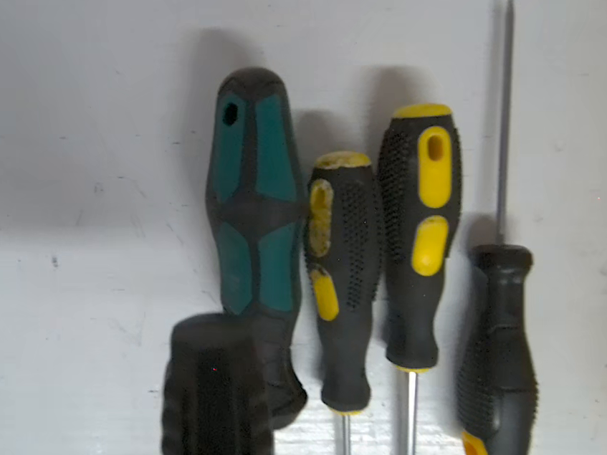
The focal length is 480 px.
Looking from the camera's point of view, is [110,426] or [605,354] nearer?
[110,426]

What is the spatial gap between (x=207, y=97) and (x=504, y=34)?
0.102 meters

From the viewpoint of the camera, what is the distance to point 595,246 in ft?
0.639

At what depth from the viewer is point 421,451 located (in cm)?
19.3

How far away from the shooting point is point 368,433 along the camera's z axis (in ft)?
0.617

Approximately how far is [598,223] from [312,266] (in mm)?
107

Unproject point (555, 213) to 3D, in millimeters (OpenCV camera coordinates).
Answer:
(87, -4, 191)

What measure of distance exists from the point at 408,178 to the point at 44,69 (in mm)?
124

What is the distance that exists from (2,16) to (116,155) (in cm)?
5.6

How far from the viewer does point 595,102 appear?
18.9cm

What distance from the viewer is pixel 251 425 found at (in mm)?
69

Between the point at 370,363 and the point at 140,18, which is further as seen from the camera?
the point at 370,363

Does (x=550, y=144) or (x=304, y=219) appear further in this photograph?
(x=550, y=144)

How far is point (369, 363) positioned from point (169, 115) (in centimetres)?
11.2

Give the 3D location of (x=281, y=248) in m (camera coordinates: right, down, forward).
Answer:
(-0.008, 0.006, 0.147)

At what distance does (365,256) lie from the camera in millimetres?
155

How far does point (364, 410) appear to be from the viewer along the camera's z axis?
6.69 inches

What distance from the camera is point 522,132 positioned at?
0.186 metres

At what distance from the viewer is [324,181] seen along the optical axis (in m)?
0.153

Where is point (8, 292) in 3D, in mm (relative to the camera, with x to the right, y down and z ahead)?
(-107, 22, 158)

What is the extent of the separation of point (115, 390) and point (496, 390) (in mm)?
134
